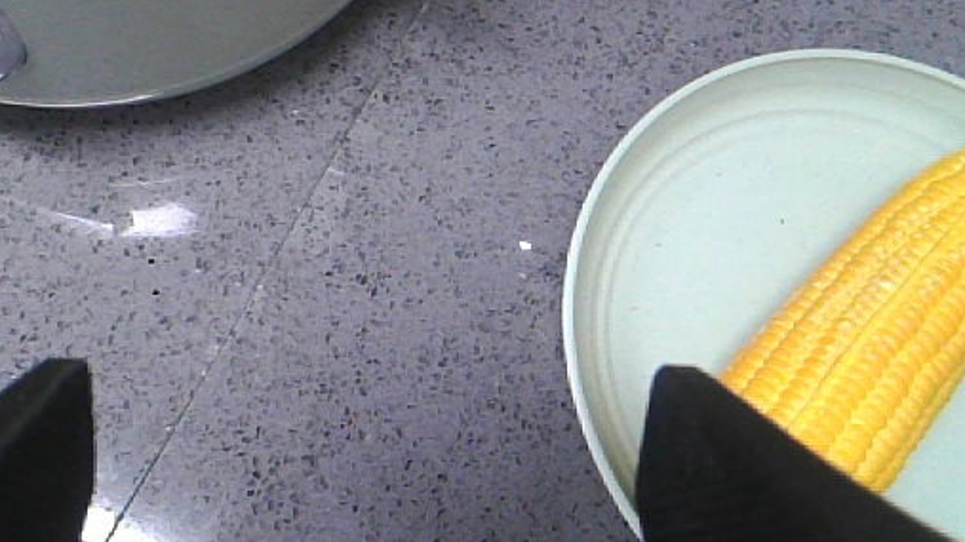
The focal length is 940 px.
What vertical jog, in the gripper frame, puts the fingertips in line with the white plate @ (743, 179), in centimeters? It's 4.0 cm down.
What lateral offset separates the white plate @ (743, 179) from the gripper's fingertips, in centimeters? Around 12.8 cm to the right.
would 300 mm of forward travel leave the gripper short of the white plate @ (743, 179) No
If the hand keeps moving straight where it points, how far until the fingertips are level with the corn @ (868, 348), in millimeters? Something like 135 mm.
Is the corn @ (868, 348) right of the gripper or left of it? Confirmed: right.
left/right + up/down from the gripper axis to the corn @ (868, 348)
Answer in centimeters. It's 14.2 cm to the right and 6.7 cm down.
